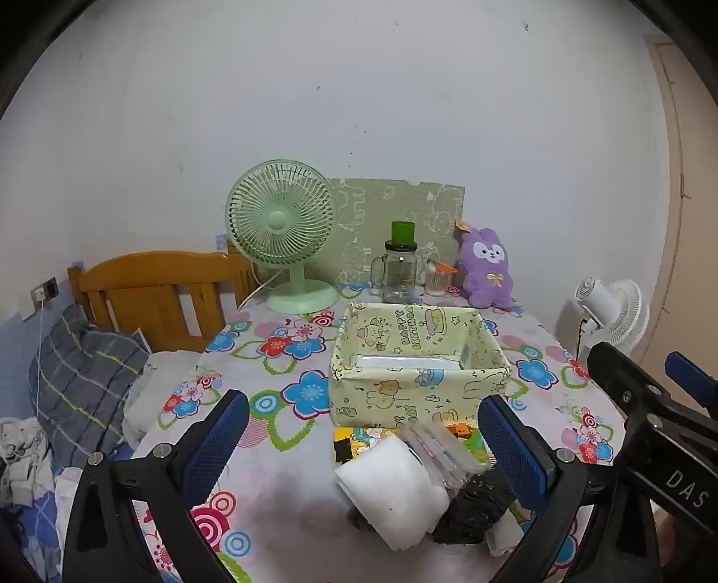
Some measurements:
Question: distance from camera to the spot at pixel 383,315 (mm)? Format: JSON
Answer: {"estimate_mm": 401}

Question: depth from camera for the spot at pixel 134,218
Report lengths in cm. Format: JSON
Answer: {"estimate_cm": 64}

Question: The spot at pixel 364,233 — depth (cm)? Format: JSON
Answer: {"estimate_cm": 70}

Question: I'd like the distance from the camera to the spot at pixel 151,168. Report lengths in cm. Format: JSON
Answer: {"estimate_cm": 58}

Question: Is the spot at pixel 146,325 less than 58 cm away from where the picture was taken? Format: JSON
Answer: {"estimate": false}

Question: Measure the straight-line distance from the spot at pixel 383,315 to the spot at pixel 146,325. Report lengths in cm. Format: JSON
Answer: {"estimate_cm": 89}

